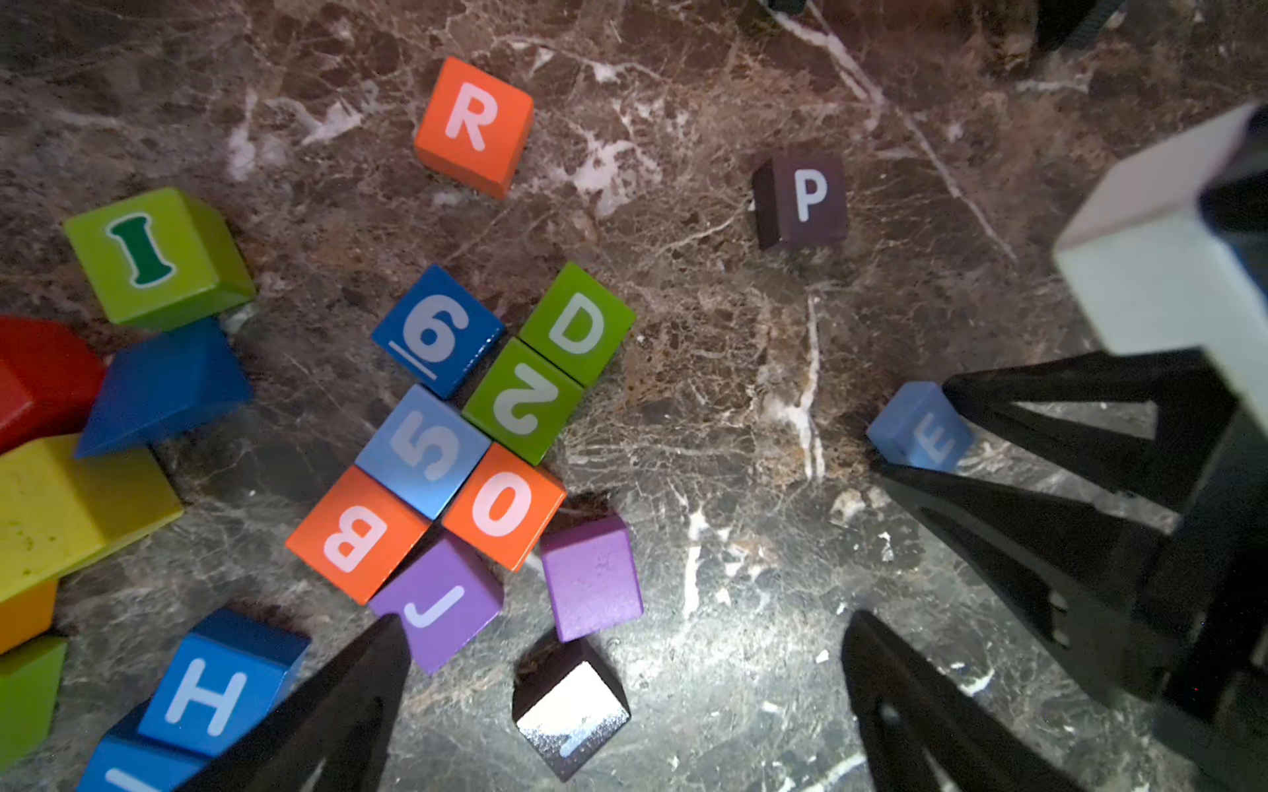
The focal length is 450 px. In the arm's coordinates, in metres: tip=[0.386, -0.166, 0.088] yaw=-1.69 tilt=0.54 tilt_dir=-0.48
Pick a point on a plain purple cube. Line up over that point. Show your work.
Plain purple cube: at (588, 559)
Going straight down, the gripper lands at: (588, 550)
Gap right in the picture ≈ 0.000 m
Gap up in the picture ≈ -0.003 m
Picture right, in the arm's axes = (cos(yaw), sin(yaw)) = (cos(-1.69), sin(-1.69)) = (-0.119, -0.993)
Picture up, in the arm's axes = (-sin(yaw), cos(yaw)) = (0.993, -0.119)
Move = gap right · picture right + gap up · picture up = 0.000 · (-0.119, -0.993) + (-0.003) · (0.993, -0.119) = (-0.003, 0.000) m
Goal = tip + move = (0.386, -0.166) + (-0.003, 0.000) = (0.383, -0.166) m
Distance to move = √((-0.003)² + 0.000²) = 0.003 m
Lined up to begin with (within 0.02 m)? 0.003 < 0.02, so yes
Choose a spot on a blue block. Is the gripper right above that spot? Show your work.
Blue block: at (438, 331)
Going straight down, the gripper lands at: (588, 550)
Gap right in the picture ≈ -0.047 m
Gap up in the picture ≈ 0.068 m
Picture right, in the arm's axes = (cos(yaw), sin(yaw)) = (cos(-1.69), sin(-1.69)) = (-0.119, -0.993)
Picture up, in the arm's axes = (-sin(yaw), cos(yaw)) = (0.993, -0.119)
Move = gap right · picture right + gap up · picture up = -0.047 · (-0.119, -0.993) + 0.068 · (0.993, -0.119) = (0.073, 0.039) m
Goal = tip + move = (0.386, -0.166) + (0.073, 0.039) = (0.459, -0.127) m
Distance to move = √(0.073² + 0.039²) = 0.083 m
Lined up (within 0.02 m)? 0.083 ≥ 0.02, so no
